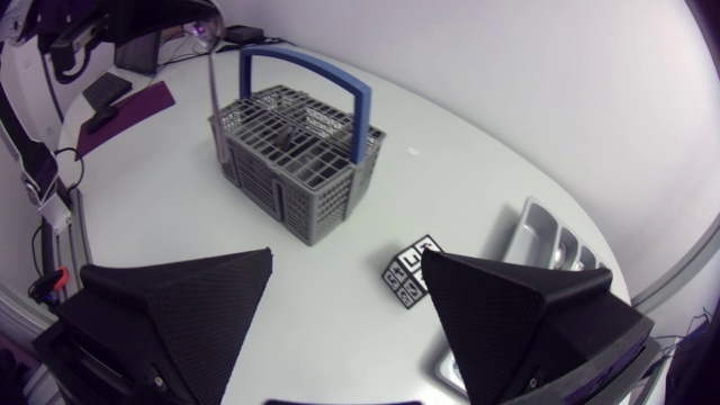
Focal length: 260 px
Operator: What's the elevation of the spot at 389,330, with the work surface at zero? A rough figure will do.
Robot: 0 cm
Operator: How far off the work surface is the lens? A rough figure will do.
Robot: 31 cm
